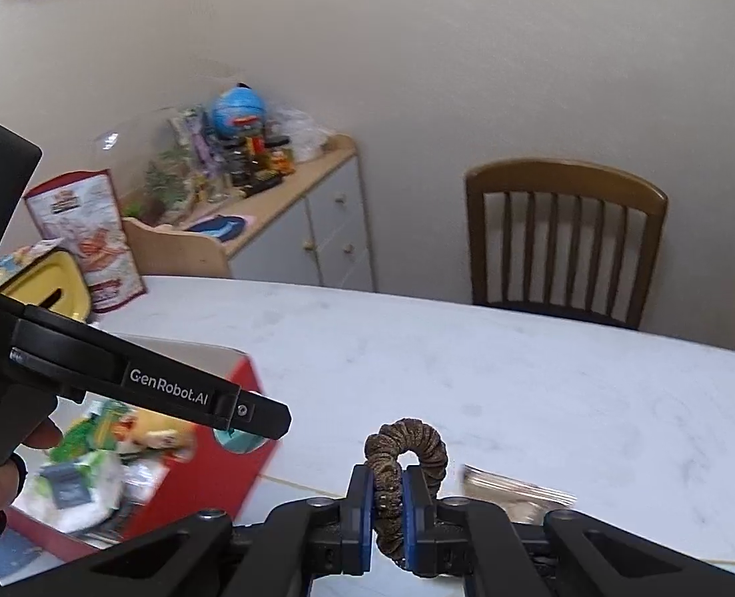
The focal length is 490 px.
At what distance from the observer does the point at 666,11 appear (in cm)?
76.4

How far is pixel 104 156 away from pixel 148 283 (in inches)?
11.12

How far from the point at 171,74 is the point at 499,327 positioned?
1026 millimetres

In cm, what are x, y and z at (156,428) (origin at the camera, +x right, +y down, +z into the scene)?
(-21.8, 12.9, 45.6)

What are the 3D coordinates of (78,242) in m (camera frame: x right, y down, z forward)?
(-0.488, -0.106, 0.723)

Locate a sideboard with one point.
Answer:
(311, 214)

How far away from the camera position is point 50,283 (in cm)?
66.7

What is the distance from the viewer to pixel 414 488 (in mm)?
104

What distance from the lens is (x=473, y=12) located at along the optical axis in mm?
966

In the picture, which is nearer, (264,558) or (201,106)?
(264,558)

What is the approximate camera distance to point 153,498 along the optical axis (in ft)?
1.066

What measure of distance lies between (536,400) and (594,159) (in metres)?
0.777

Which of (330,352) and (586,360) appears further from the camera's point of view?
(330,352)

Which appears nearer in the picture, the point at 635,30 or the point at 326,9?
the point at 635,30

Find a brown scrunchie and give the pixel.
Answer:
[408, 448]

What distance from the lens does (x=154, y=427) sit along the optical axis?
0.457 meters

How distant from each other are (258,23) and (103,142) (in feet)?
1.983

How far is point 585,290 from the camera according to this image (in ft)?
3.919

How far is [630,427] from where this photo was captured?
43.9 cm
